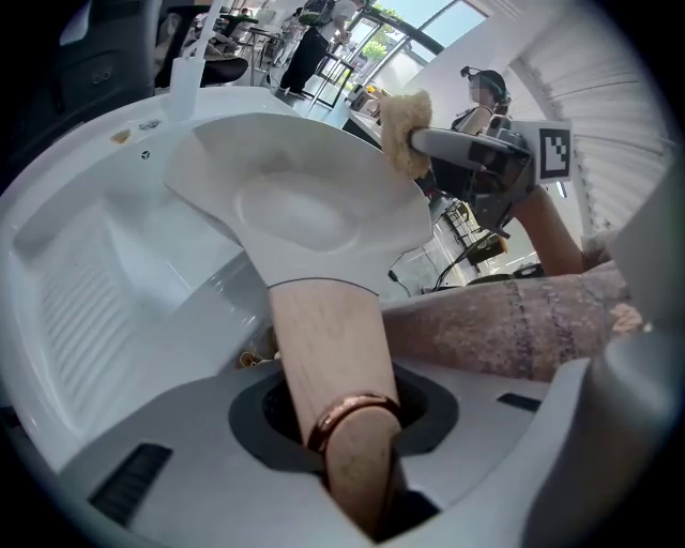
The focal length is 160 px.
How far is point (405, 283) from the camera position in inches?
68.90

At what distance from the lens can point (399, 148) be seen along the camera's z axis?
139 millimetres

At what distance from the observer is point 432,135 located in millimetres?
114

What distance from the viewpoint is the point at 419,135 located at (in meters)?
0.119

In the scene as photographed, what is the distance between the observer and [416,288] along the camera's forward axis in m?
1.866

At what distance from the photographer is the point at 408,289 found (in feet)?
5.747

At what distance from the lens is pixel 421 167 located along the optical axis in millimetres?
150

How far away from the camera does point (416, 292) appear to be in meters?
1.837

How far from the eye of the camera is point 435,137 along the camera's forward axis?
0.375 feet
